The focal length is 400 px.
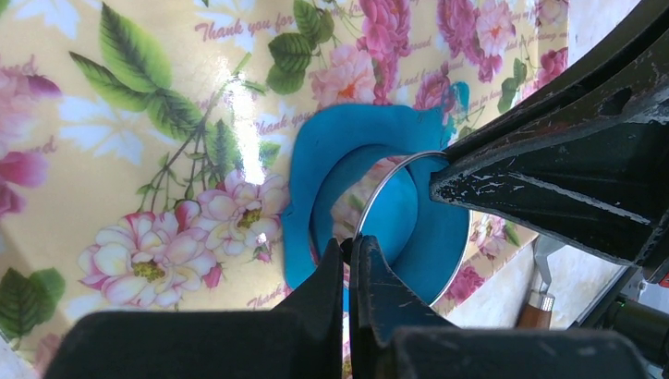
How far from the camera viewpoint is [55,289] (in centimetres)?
11.6

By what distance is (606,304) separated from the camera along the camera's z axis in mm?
464

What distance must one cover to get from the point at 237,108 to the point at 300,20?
0.039 meters

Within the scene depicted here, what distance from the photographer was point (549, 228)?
148mm

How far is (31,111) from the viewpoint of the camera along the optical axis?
0.104 meters

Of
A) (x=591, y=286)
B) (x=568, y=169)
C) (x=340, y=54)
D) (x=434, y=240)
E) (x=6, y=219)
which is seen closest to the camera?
(x=6, y=219)

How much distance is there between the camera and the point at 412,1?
17.0cm

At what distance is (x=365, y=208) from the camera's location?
139mm

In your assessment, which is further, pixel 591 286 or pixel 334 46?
pixel 591 286

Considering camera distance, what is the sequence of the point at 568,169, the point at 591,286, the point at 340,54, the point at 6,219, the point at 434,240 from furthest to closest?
the point at 591,286 → the point at 434,240 → the point at 340,54 → the point at 568,169 → the point at 6,219

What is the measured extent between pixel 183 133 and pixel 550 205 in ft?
0.433

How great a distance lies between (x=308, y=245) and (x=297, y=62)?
0.071 meters

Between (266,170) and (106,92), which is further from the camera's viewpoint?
(266,170)

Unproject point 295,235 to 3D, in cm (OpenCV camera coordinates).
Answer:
(-1.5, 1.8, 16.0)

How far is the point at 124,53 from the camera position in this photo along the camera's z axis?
0.369 feet

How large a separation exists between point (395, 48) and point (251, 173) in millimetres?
82

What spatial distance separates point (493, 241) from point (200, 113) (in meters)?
0.208

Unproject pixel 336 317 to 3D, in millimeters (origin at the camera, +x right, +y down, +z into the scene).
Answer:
(1, 26, 80)

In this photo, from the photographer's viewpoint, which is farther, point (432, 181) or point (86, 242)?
point (432, 181)

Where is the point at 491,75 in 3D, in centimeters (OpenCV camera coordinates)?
(8.6, -6.3, 21.5)

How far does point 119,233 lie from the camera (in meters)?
0.123

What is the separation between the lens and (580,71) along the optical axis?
0.124m

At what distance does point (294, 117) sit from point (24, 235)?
0.087m
